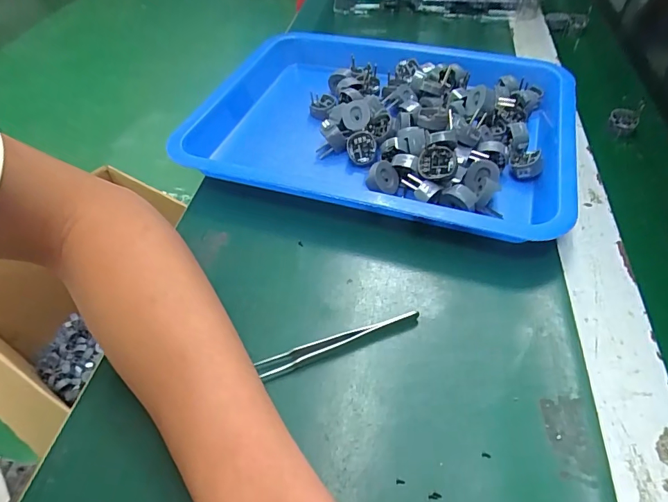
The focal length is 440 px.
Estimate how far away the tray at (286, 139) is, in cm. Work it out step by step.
Edge pixels: (171, 134), (578, 217)
Physical size ≈ 39.1 cm
Size in the image = √((578 − 171)² + (217 − 134)²) = 415 px
Depth = focal length × physical size / size in the image = 440 × 39.1 / 415 = 41.5 cm
